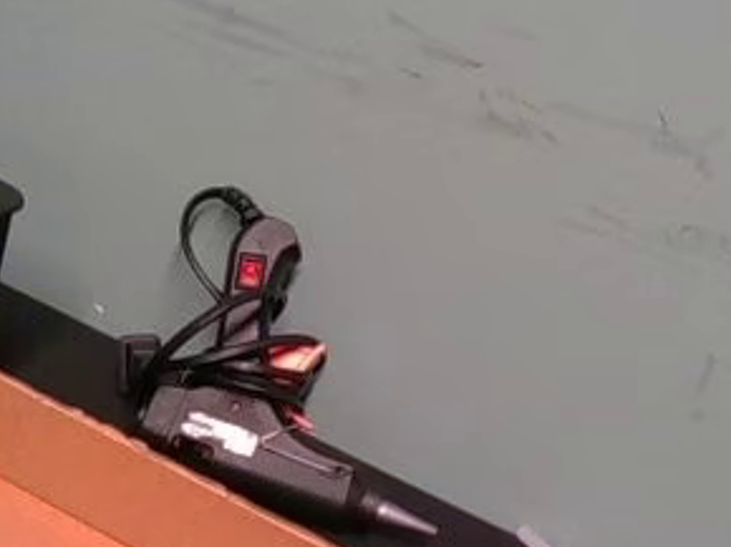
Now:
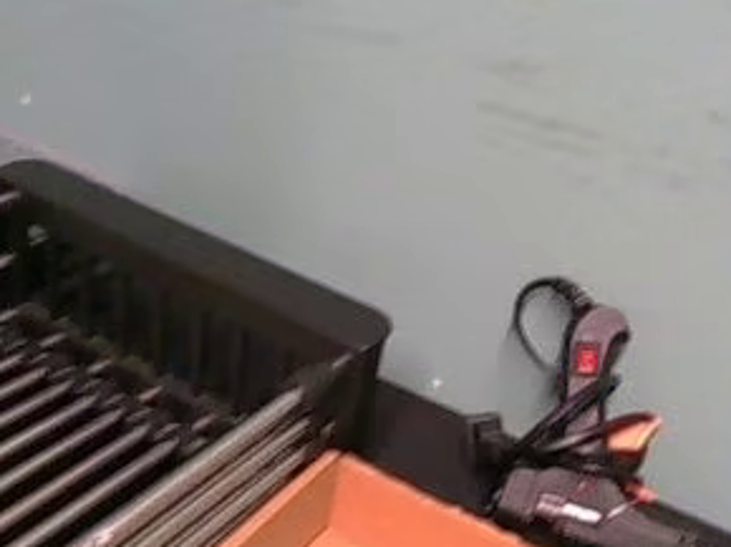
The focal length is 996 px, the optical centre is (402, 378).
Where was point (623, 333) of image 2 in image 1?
[293, 250]
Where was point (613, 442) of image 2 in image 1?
[273, 363]
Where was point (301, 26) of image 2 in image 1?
out of view
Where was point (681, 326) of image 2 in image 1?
[355, 248]
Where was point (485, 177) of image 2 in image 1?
[157, 71]
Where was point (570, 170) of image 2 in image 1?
[248, 68]
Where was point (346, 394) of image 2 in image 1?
out of view
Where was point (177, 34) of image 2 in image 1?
out of view
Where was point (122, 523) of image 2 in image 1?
out of view
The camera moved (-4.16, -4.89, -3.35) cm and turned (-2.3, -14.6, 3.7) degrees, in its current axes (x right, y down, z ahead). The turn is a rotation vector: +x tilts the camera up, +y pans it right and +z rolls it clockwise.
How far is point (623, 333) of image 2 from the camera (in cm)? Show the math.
In image 1: (293, 250)
Lens distortion: small
With the camera's turn undone = (293, 250) rotated by (2.3, 14.6, -3.7) degrees = (539, 208)
Shift in y = 208 - 333 = -125 px
Pixels from centre = 208 - 378 = -170 px
Depth = (focal length * move down - pixels from centre * move ahead) / shift = (996 * (-4.89) - (-170) * (-3.35)) / (-125) = (-4870.44 - 569.5) / (-125) = -5439.94 / (-125) = 43.5 cm
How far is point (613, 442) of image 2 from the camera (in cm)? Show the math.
In image 1: (273, 363)
Lens distortion: small
With the camera's turn undone = (273, 363) rotated by (2.3, 14.6, -3.7) degrees = (526, 323)
Shift in y = 323 - 442 = -119 px
Pixels from centre = 323 - 378 = -55 px
Depth = (focal length * move down - pixels from centre * move ahead) / shift = (996 * (-4.89) - (-55) * (-3.35)) / (-119) = (-4870.44 - 184.25) / (-119) = -5054.69 / (-119) = 42.5 cm
